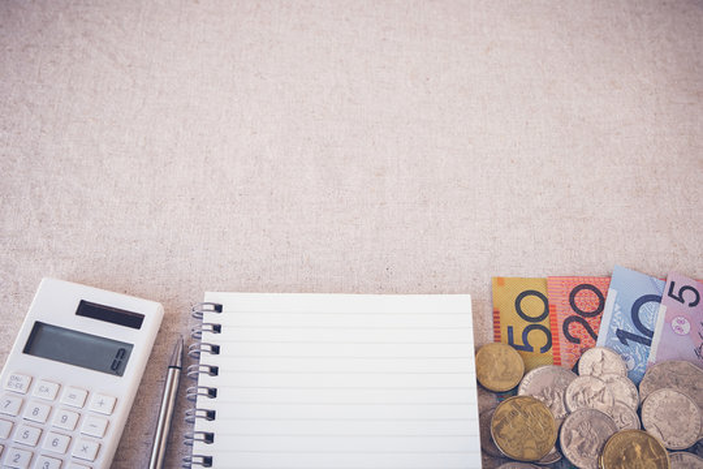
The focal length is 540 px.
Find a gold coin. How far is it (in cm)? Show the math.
Pixel: (523, 429)
Edges: (497, 407), (551, 450)
Apparent span = √((551 - 497)² + (450 - 407)²) = 69 px
Physical span ≈ 2.6 cm
Depth = focal length · physical span / apparent span = 540 · 2.6 / 69 = 20.3 cm
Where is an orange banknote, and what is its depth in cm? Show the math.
Pixel: (576, 314)
Edges: (565, 366), (582, 276)
Apparent span = √((582 - 565)² + (366 - 276)²) = 92 px
Physical span ≈ 3.8 cm
Depth = focal length · physical span / apparent span = 540 · 3.8 / 92 = 22.3 cm
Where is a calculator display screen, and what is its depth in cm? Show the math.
Pixel: (78, 348)
Edges: (29, 338), (128, 360)
Apparent span = √((128 - 29)² + (360 - 338)²) = 101 px
Physical span ≈ 3.9 cm
Depth = focal length · physical span / apparent span = 540 · 3.9 / 101 = 20.9 cm
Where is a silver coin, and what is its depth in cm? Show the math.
Pixel: (548, 387)
Edges: (531, 370), (568, 412)
Apparent span = √((568 - 531)² + (412 - 370)²) = 56 px
Physical span ≈ 2.2 cm
Depth = focal length · physical span / apparent span = 540 · 2.2 / 56 = 21.2 cm
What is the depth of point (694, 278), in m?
0.234
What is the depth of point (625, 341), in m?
0.223
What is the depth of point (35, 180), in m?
0.234
